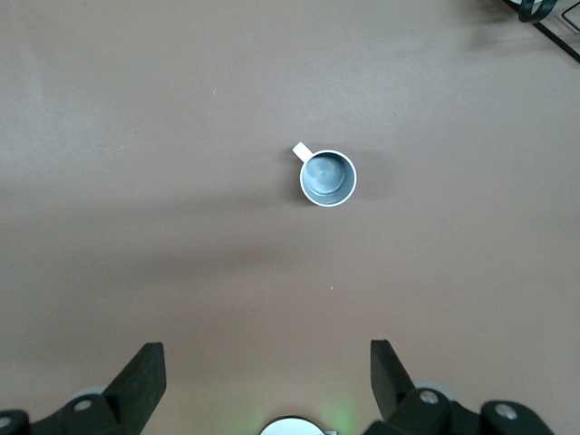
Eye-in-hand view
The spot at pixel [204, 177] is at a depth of 61 cm.
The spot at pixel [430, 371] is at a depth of 68 cm.
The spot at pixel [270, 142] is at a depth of 60 cm.
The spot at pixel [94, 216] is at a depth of 63 cm.
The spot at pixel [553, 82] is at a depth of 56 cm.
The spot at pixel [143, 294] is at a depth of 67 cm.
